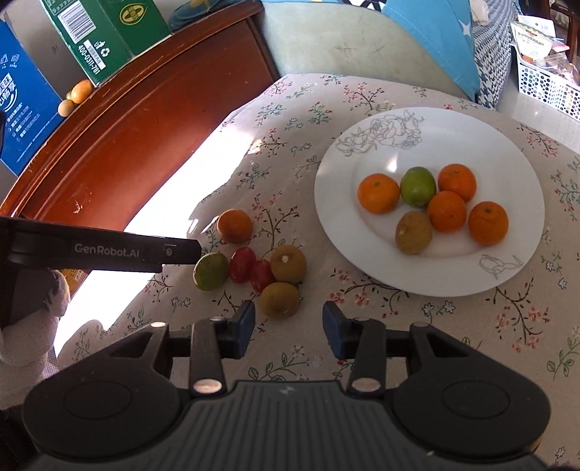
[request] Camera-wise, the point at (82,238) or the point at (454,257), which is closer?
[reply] The point at (82,238) sits closer.
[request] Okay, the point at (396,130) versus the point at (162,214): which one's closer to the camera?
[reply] Going with the point at (396,130).
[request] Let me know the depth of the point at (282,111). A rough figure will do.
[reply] Approximately 0.34m.
